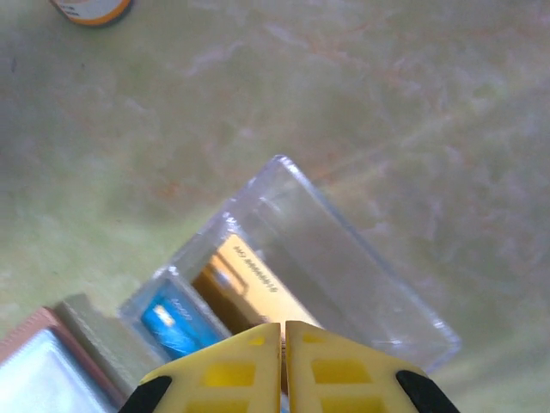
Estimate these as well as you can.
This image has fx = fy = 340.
**how much further forward from the jaw tips to the blue credit card at (x=173, y=318)
Roughly is fine.**
5 cm

**Are the gripper and the blue credit card at (x=173, y=318) aligned to within 3 cm? True or false?**
False

